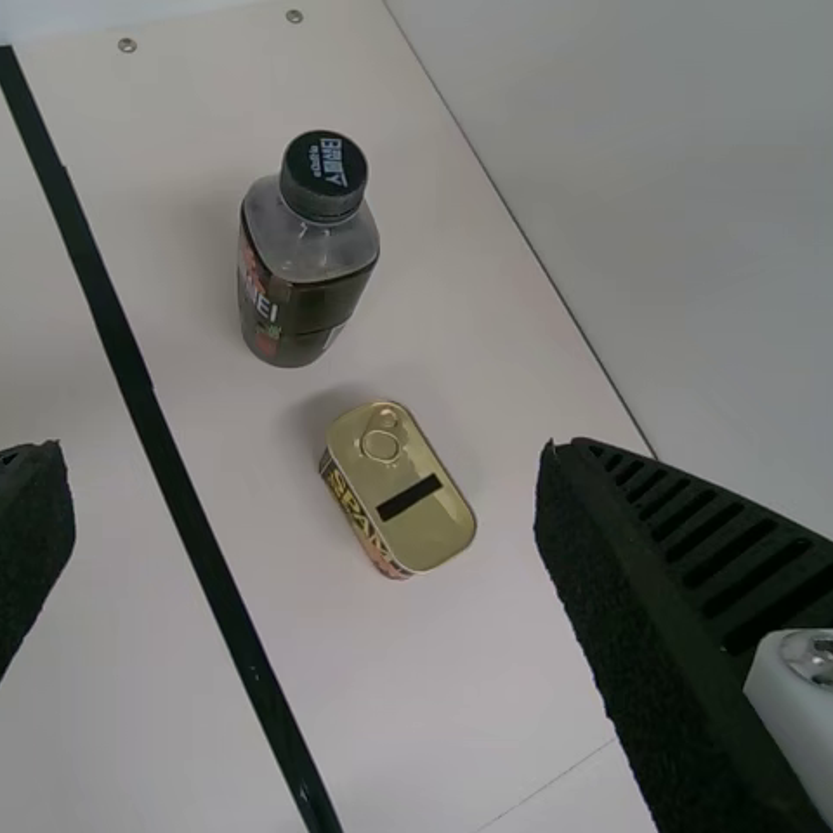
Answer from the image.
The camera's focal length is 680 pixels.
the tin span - 102 millimetres
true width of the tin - 63 millimetres
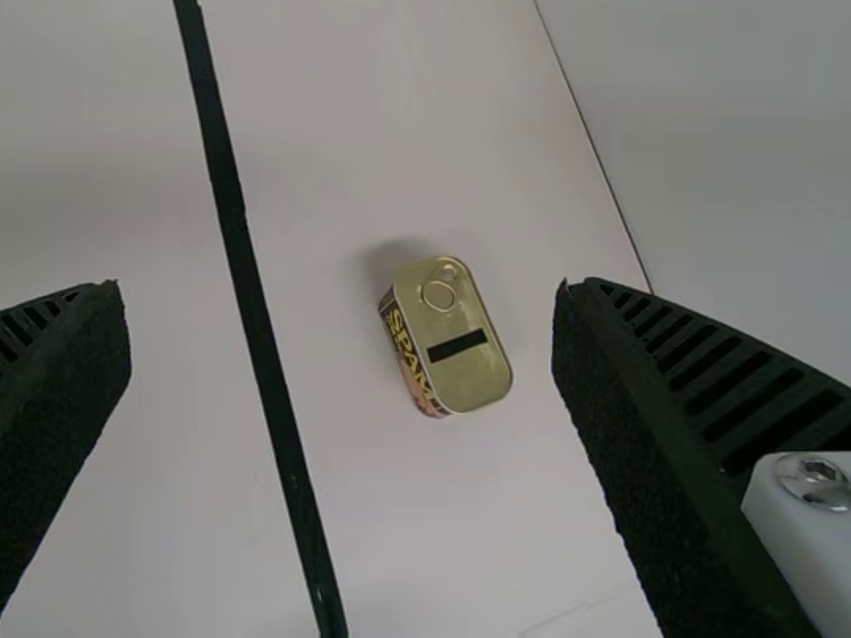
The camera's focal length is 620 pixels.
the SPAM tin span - 101 millimetres
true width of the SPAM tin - 65 millimetres
